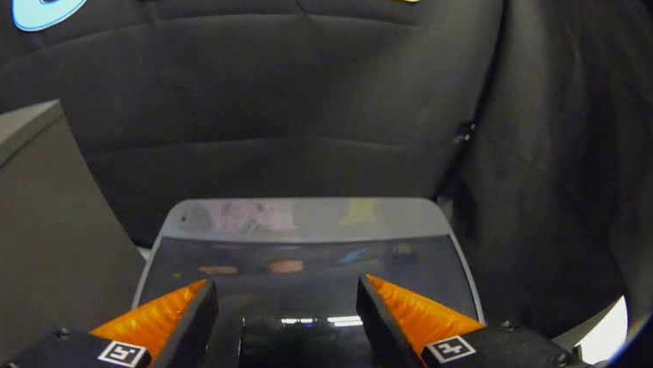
The Euclidean distance from the surface at (285,56) to the surface at (317,20) measures 12.4 centimetres.
Measured in 3D, the distance from the surface at (157,124) to the surface at (346,158) is 53.3 centimetres.
Subtracting the depth of the surface at (78,158) from that of the surface at (157,124) gives 43.9 centimetres.
In this image, the depth of the surface at (504,279) is roughly 69.1 centimetres.
The estimated depth of the surface at (317,20) from the camera is 51.7 centimetres.
For the surface at (346,158) versus the surface at (285,56), closer to the camera is the surface at (285,56).
